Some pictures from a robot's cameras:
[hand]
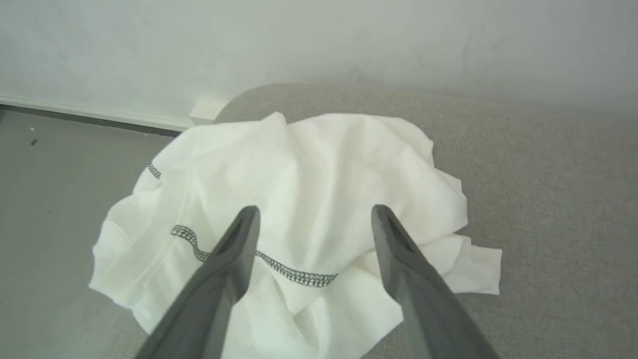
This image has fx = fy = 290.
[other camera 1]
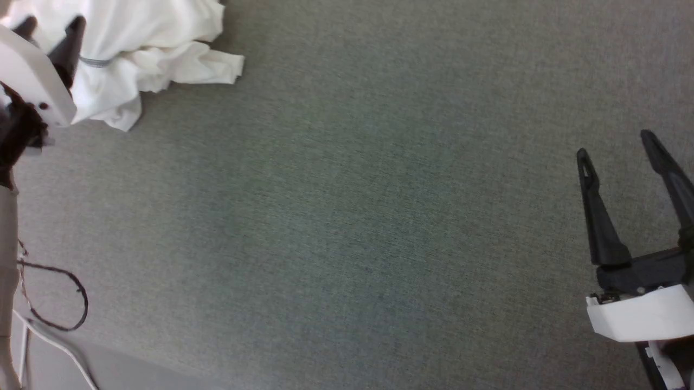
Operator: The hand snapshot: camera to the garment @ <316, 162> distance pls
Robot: 207 millimetres
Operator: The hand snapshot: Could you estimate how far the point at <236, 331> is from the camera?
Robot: 179 millimetres
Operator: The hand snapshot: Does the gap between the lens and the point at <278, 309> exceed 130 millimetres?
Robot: Yes
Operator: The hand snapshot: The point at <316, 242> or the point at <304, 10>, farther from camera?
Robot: The point at <304, 10>
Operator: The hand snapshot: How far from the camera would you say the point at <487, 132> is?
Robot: 307 millimetres
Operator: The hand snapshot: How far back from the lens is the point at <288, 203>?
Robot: 188 millimetres
